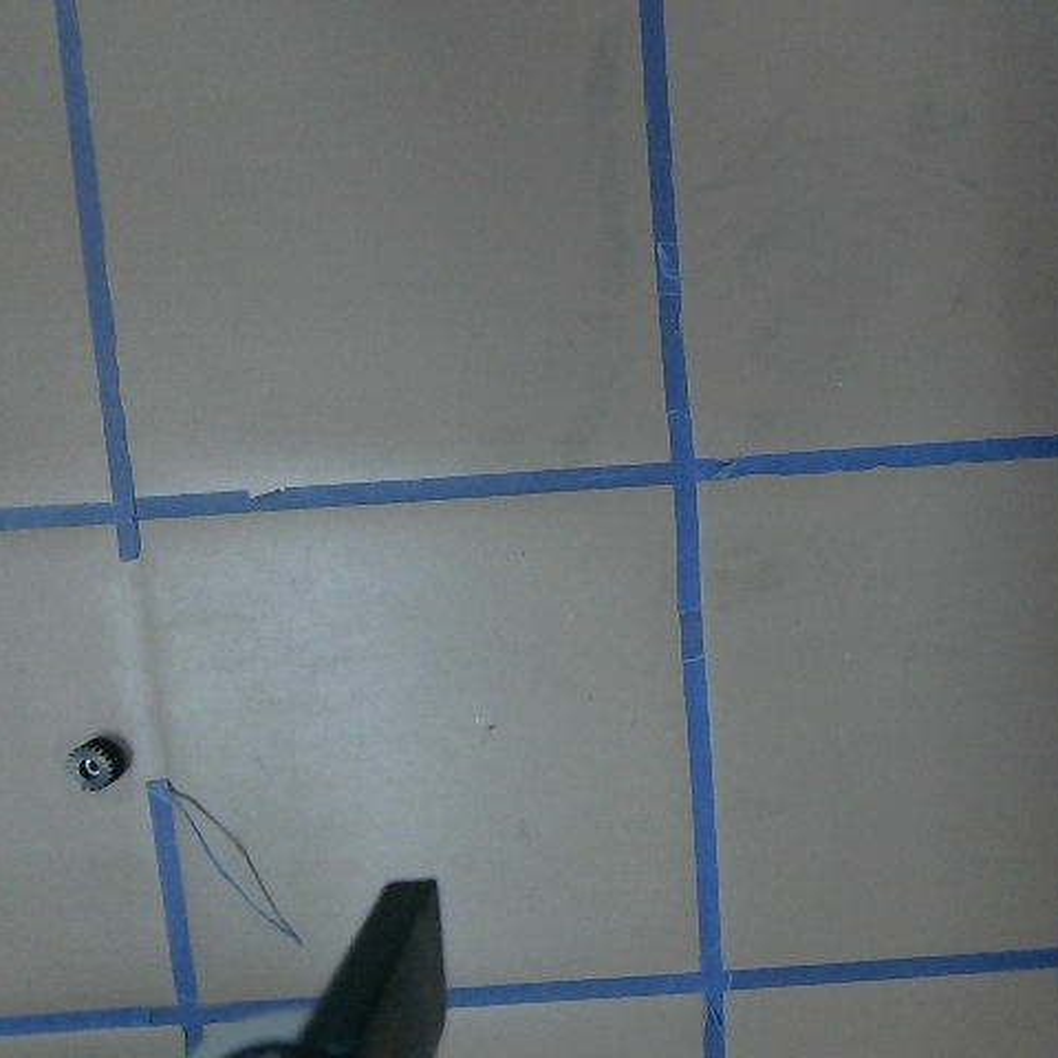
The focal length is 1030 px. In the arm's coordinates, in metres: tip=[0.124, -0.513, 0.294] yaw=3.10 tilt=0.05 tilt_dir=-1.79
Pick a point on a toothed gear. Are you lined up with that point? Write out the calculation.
Toothed gear: at (100, 761)
Spot straight below the gripper: (693, 619)
Offset right in the picture: about -0.266 m
Offset up in the picture: about -0.057 m
Picture right, in the arm's axes = (cos(yaw), sin(yaw)) = (cos(3.10), sin(3.10)) = (-0.999, 0.042)
Picture up, in the arm's axes = (-sin(yaw), cos(yaw)) = (-0.042, -0.999)
Move = offset right * picture right + offset up * picture up = -0.266 * (-0.999, 0.042) + (-0.057) * (-0.042, -0.999) = (0.268, 0.046) m
Goal = tip + move = (0.124, -0.513) + (0.268, 0.046) = (0.392, -0.467) m
Distance to move = sqrt(0.268^2 + 0.046^2) = 0.272 m
Lined up (within 0.02 m)? 0.272 >= 0.02, so no
